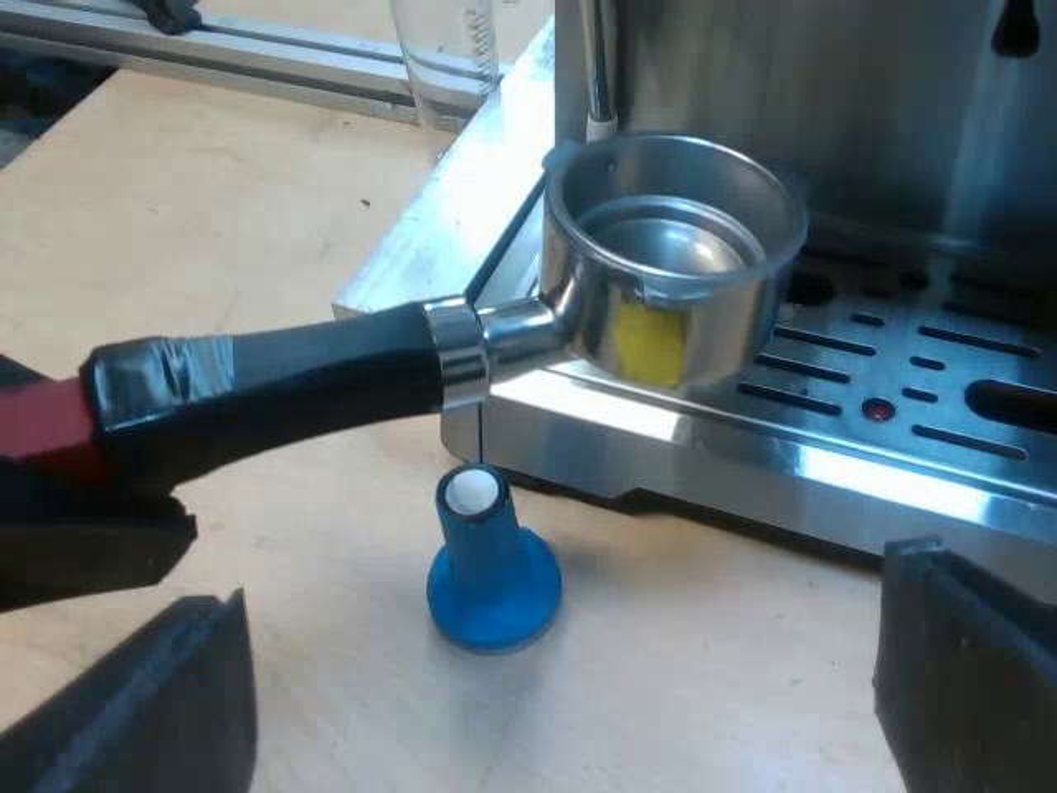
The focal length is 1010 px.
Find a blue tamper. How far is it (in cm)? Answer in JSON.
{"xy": [491, 570], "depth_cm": 34.6}
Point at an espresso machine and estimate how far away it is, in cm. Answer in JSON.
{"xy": [925, 116], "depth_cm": 37.0}
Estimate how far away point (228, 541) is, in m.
0.41
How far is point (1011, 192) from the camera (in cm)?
37.9
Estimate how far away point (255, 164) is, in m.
0.57
